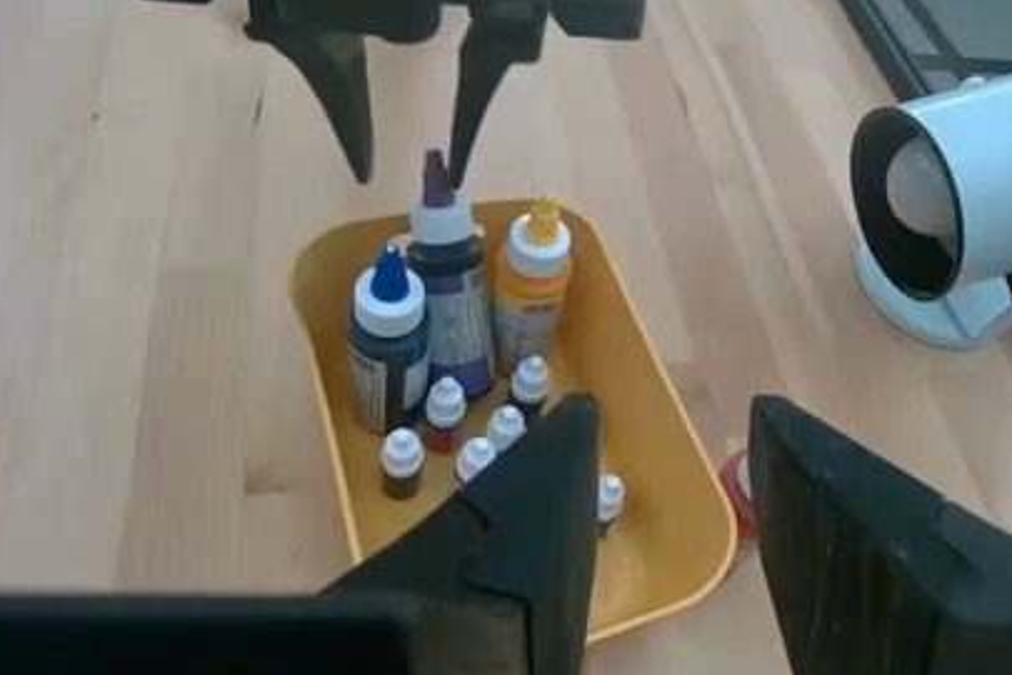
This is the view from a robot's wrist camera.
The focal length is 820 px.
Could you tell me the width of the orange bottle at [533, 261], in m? about 0.032 m
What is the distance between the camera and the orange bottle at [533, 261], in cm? about 36.3 cm
